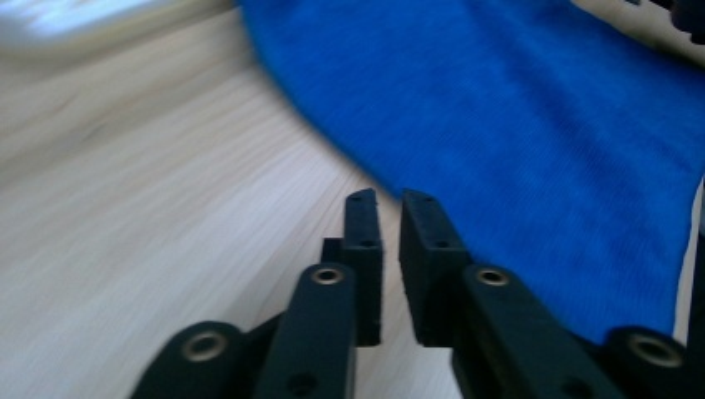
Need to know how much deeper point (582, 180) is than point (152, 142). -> Taking point (152, 142) as the reference, point (582, 180) is farther away by 0.036 m.
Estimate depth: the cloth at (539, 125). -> In camera coordinates, the cloth at (539, 125) has a depth of 0.210 m.
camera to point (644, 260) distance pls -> The camera sees point (644, 260) at a depth of 0.164 m.
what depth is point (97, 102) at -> In this image, the depth of point (97, 102) is roughly 0.159 m.
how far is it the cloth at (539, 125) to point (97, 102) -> The straight-line distance between the cloth at (539, 125) and point (97, 102) is 0.228 m.
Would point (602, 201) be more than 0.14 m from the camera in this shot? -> Yes
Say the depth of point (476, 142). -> Point (476, 142) lies at roughly 0.191 m from the camera.
